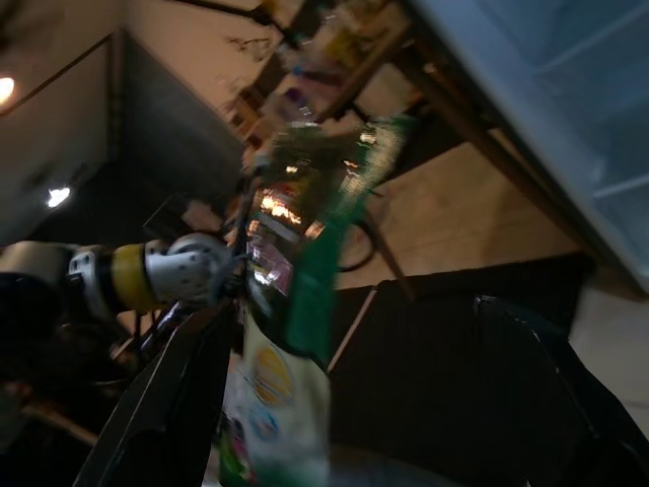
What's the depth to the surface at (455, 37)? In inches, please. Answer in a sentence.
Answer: In this image, the depth of the surface at (455, 37) is roughly 21.4 in.
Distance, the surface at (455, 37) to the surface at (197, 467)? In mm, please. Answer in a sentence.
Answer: Taking depth into account, the surface at (455, 37) and the surface at (197, 467) are 592 mm apart.
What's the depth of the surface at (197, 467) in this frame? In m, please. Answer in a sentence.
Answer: Measured from the camera, the surface at (197, 467) is 0.077 m away.
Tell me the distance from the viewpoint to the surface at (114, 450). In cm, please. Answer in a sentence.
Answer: Looking through the camera, the surface at (114, 450) is about 6.2 cm away.
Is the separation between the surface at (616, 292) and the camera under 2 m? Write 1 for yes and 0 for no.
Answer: 1
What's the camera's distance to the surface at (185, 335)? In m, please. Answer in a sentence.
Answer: In this image, the depth of the surface at (185, 335) is roughly 0.085 m.
